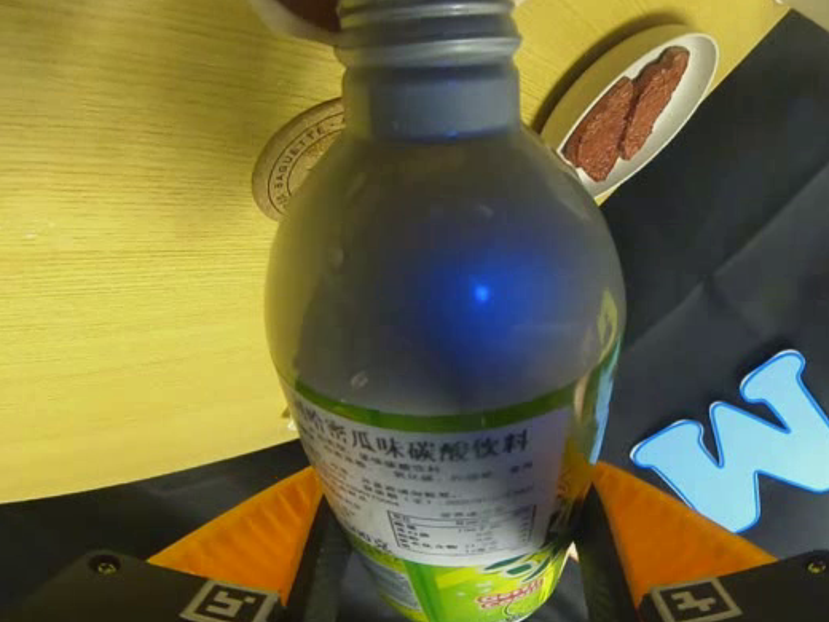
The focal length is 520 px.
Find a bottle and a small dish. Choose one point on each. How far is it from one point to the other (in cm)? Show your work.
Bottle: pixel (445, 289), depth: about 7.0 cm
Small dish: pixel (616, 66), depth: about 35.3 cm
Gap across the image: about 20.1 cm
Depth gap = 35.3 - 7.0 = 28.3 cm
Total distance = sqrt(gap across the image^2 + depth gap^2) = sqrt(20.1^2 + 28.3^2) = 34.7 cm
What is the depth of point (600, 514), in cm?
11.0
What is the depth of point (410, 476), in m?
0.08
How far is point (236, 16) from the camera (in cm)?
18.6
